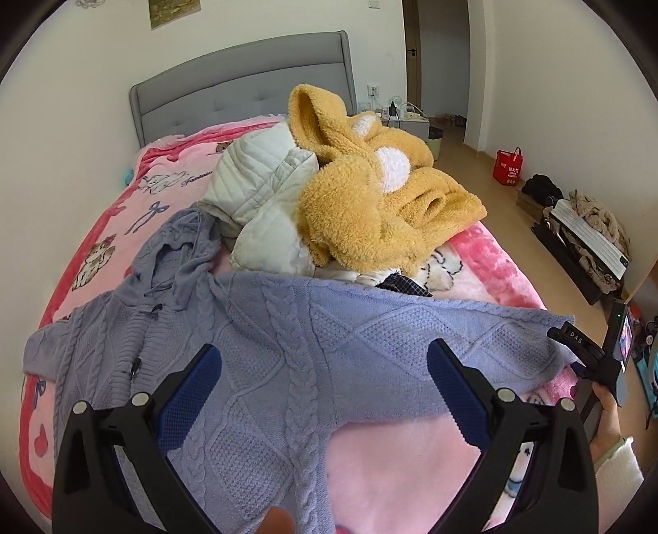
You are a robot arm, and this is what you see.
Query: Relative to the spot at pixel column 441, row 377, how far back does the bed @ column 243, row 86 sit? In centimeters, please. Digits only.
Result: 114.4
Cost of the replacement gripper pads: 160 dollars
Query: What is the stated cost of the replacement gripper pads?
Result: The stated cost of the replacement gripper pads is 160 dollars.
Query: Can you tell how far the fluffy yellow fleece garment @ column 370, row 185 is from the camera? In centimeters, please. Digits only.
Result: 29.3
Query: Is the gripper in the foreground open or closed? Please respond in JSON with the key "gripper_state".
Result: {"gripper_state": "open"}
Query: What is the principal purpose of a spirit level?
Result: A spirit level is used to determine whether a surface is perfectly horizontal or vertical.
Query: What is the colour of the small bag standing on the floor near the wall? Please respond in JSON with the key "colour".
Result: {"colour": "red"}
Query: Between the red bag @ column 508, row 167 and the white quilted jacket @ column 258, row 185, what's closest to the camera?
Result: white quilted jacket
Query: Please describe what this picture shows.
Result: The picture shows a bedroom in which a blue-grey cable-knit hooded garment is spread on a bed beside a pile of yellow and white items, with black gripper jaws in the foreground and a hand holding another device at the right.
